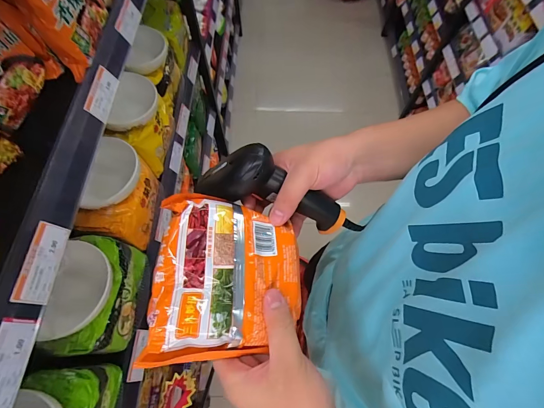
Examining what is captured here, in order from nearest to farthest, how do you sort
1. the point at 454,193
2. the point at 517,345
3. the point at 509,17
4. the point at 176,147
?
the point at 517,345, the point at 454,193, the point at 176,147, the point at 509,17

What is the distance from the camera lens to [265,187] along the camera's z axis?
1.043ft

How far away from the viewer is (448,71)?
139.6cm

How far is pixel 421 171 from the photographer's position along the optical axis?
290mm

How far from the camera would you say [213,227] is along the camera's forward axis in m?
0.287

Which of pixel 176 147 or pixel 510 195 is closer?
pixel 510 195

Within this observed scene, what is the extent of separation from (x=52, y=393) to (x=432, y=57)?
6.310 feet

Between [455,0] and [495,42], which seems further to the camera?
[455,0]

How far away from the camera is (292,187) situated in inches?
11.92

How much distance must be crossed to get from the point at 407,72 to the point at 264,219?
2010 mm

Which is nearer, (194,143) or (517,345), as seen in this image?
(517,345)

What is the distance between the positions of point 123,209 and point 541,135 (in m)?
0.659

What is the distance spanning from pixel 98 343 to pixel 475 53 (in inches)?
65.24

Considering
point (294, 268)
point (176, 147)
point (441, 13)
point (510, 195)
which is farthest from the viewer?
point (441, 13)

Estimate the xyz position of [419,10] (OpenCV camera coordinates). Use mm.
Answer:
(884, -1159, 1705)

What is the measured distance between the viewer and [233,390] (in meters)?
0.256

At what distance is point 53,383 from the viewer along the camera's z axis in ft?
1.607

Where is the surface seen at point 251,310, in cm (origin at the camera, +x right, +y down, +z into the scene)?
(-1.8, 9.3, 26.2)

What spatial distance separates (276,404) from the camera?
24.2cm

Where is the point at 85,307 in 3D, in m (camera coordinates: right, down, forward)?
(-0.327, 0.182, 0.542)

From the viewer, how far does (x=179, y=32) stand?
3.117 feet

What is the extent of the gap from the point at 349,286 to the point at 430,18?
1800mm

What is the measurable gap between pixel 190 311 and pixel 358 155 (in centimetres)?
22.6
